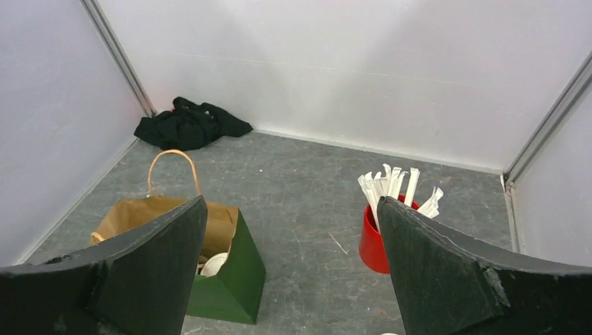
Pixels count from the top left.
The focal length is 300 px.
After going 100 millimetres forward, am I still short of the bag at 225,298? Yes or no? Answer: No.
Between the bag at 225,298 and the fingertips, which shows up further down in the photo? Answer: In the photo, the bag at 225,298 appears further down.
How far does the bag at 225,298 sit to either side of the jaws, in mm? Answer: Should be 108 millimetres left.
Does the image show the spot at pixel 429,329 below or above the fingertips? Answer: In the image, the spot at pixel 429,329 is below the fingertips.
